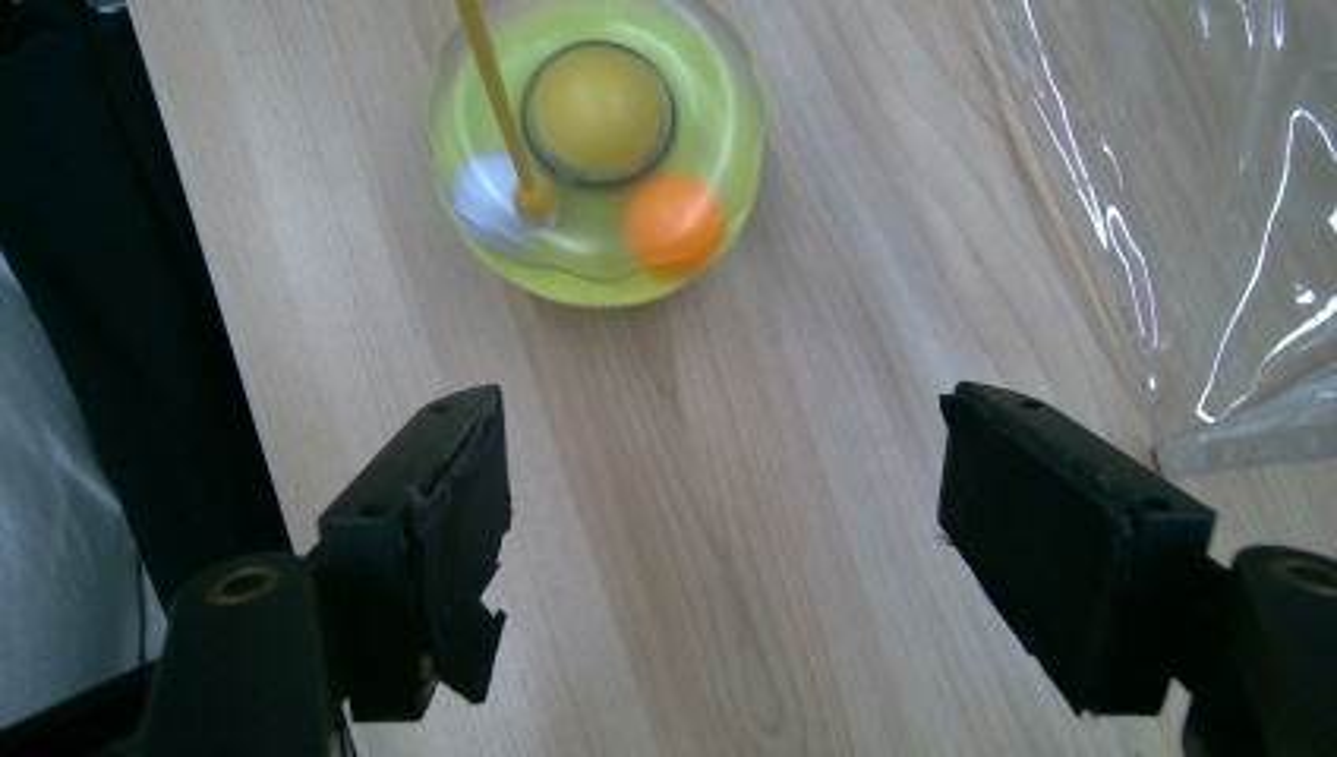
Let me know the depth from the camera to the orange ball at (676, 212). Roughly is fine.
roughly 0.17 meters

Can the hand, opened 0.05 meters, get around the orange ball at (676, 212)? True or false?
true

